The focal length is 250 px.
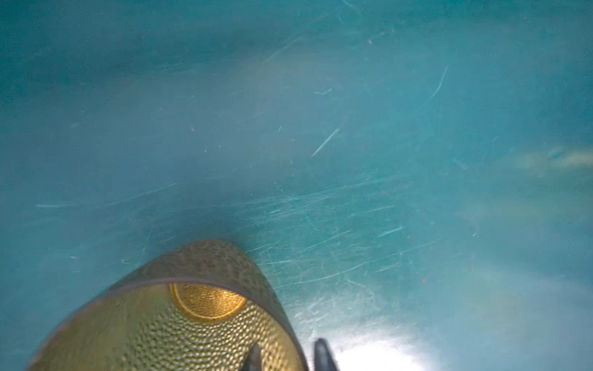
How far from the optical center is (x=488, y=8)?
203mm

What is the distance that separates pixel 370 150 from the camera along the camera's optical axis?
180 mm

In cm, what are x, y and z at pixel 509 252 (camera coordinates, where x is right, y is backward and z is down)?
(16.0, -18.8, 4.7)

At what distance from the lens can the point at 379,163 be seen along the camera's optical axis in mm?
180

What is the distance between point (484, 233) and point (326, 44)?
0.17 m

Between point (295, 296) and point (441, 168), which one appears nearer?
point (295, 296)

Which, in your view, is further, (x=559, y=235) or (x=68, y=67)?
(x=559, y=235)

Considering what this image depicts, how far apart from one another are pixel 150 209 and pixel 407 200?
17.6cm

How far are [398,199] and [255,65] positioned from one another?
5.23 inches

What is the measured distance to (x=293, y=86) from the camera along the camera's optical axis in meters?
0.18

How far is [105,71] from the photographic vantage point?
0.522ft

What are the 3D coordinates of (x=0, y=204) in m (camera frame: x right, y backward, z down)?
(-0.182, -0.143, 0.010)

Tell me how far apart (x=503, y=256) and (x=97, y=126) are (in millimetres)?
296

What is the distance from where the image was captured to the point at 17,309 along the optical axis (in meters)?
0.14

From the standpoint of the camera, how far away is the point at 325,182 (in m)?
0.17

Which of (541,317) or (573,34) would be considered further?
(573,34)

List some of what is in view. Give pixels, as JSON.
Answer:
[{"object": "dimpled tumbler", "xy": [183, 348]}]

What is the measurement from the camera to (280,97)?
17.4 cm
